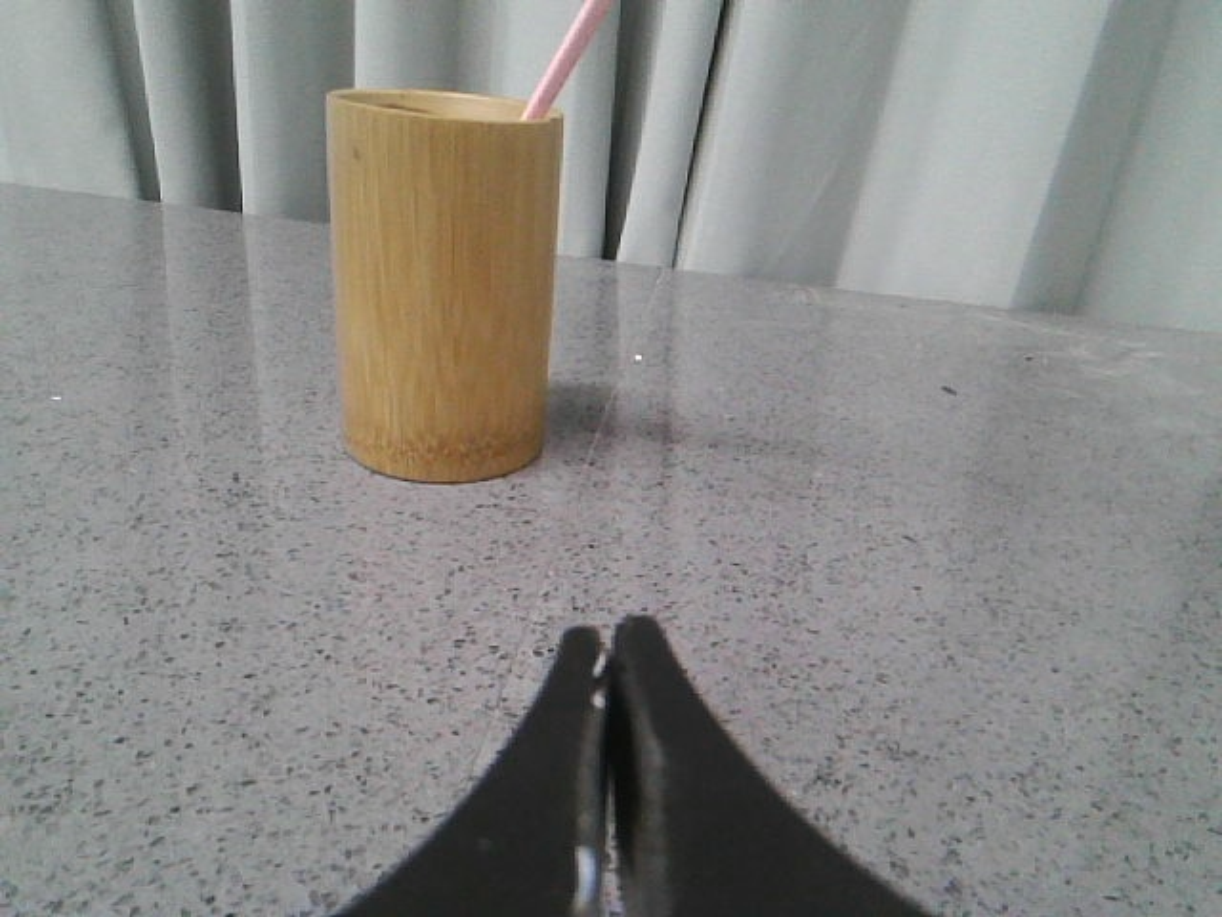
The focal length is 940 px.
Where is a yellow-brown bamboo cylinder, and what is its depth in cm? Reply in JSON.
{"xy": [443, 182], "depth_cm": 29.6}
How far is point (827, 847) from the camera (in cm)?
6.9
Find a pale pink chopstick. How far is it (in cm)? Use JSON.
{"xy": [566, 62], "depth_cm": 30.1}
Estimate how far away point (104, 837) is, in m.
0.19
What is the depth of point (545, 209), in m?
0.32
